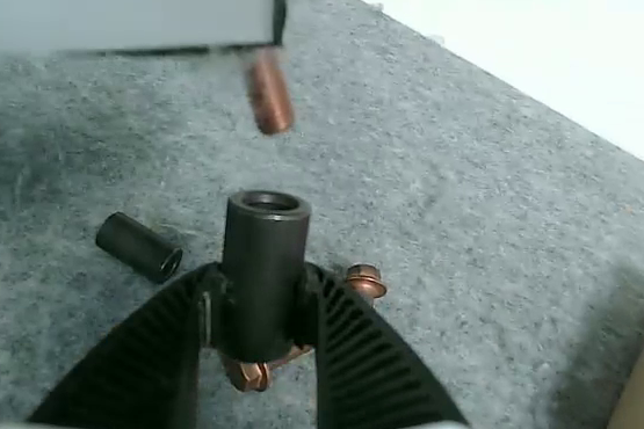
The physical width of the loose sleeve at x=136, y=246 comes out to 1.7 cm.
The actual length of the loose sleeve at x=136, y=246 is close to 3.8 cm.
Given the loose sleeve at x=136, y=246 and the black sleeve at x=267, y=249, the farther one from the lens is the loose sleeve.
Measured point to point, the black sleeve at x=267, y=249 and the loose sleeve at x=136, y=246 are 12.1 cm apart.
